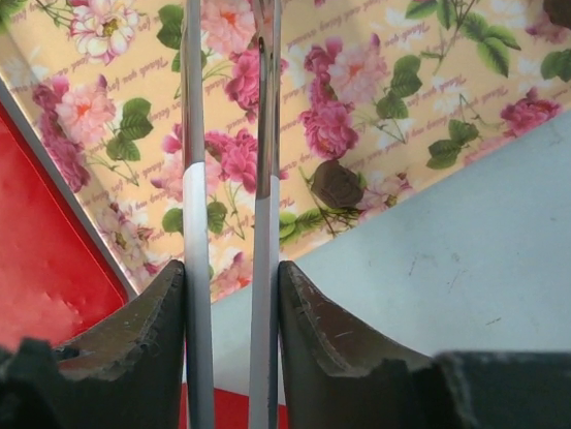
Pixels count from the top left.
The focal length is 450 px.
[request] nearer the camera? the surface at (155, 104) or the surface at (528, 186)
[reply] From the camera's viewpoint, the closer of the surface at (155, 104) and the surface at (528, 186) is the surface at (155, 104).
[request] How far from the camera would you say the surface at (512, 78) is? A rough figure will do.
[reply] The camera is separated from the surface at (512, 78) by 26 cm.
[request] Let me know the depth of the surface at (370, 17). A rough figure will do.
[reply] The surface at (370, 17) is at a depth of 25 cm.
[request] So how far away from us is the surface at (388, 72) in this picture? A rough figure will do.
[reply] The camera sees the surface at (388, 72) at a depth of 25 cm.
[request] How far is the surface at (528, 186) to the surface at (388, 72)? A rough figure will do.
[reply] The surface at (388, 72) lies at a distance from the surface at (528, 186) of about 11 cm.
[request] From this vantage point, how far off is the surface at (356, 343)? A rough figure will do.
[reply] The surface at (356, 343) sits 8 cm from the camera.
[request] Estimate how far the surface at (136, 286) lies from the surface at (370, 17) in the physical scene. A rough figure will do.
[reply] The vector from the surface at (370, 17) to the surface at (136, 286) has a length of 19 cm.
